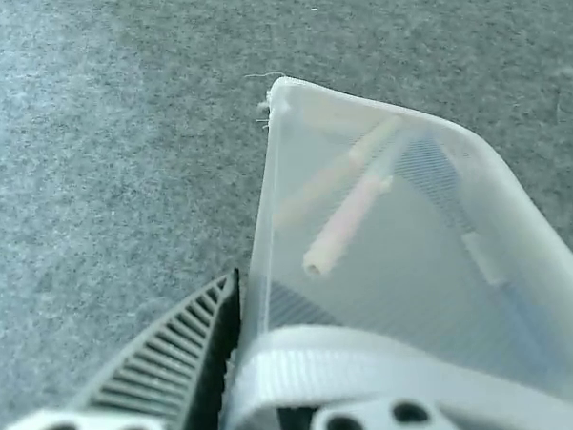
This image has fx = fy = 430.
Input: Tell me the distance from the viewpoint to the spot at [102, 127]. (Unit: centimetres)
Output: 27.8 centimetres
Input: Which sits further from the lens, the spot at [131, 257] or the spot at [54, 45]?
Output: The spot at [54, 45]
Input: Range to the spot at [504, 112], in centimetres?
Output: 30.0 centimetres
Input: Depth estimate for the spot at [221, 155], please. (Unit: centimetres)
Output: 27.0 centimetres
